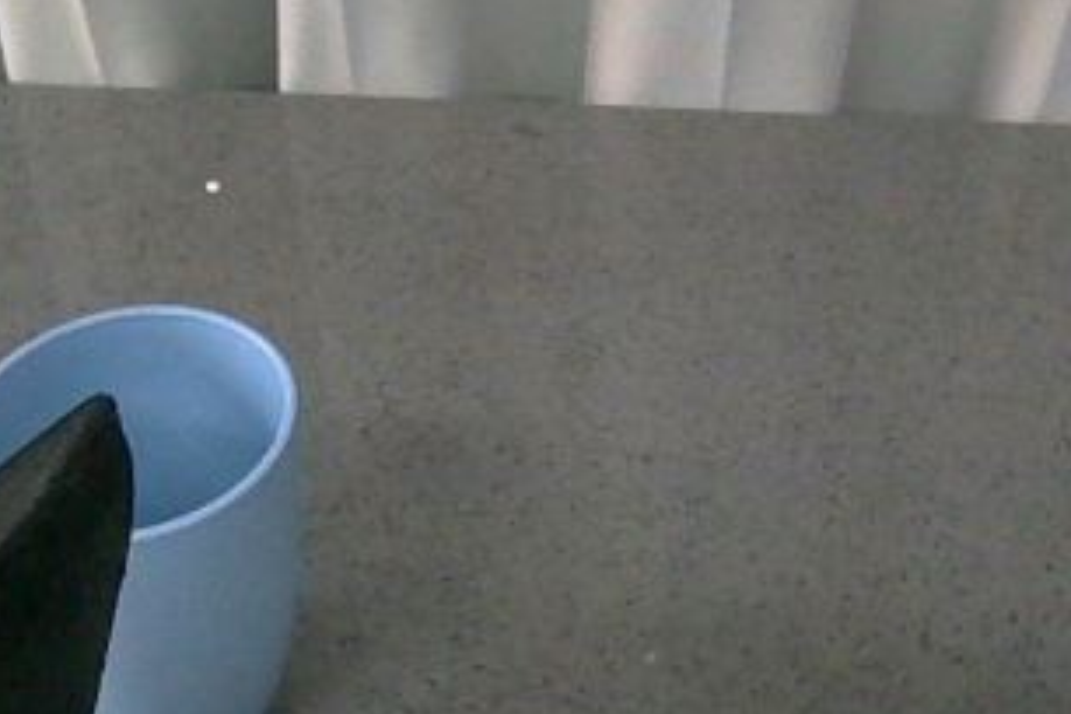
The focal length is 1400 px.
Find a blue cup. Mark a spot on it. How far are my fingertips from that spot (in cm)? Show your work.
Where the fingertips would meet: pixel (690, 447), depth: about 10.2 cm
Blue cup: pixel (201, 386), depth: about 37.5 cm
Forward = object depth - fingertip depth = 37.5 - 10.2 = 27.3 cm
Right of the fingertips: about -10.7 cm
Down from the fingertips: about 4.1 cm
Straight-line distance = sqrt(forward^2 + right^2 + down^2) = sqrt(27.3^2 + (-10.7)^2 + 4.1^2) = 29.6 cm
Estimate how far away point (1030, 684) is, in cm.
39.7
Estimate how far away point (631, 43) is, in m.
0.666
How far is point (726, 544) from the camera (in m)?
0.441
